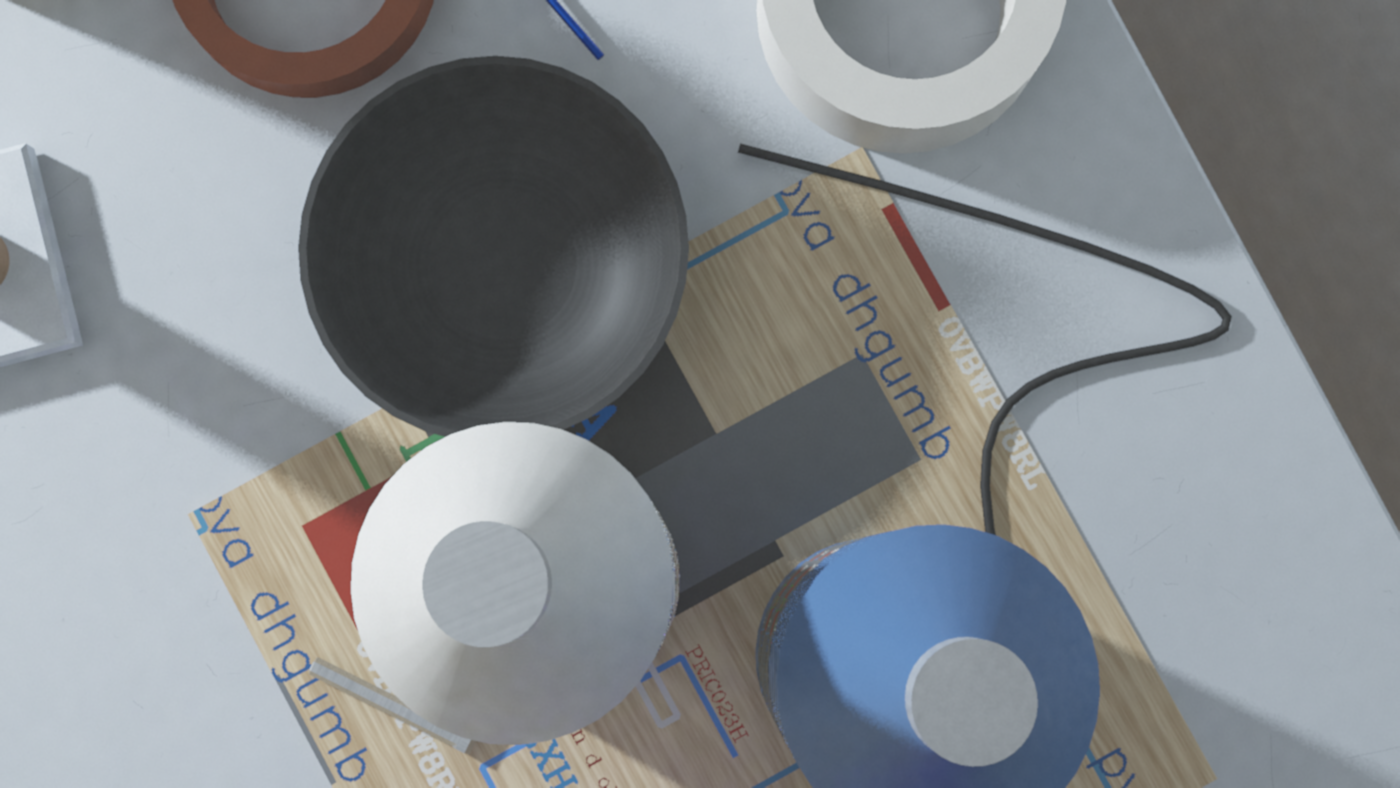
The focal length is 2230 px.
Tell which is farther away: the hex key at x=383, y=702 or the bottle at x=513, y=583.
the hex key
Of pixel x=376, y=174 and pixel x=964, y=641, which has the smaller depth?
pixel x=964, y=641
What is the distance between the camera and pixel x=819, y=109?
approx. 0.83 m
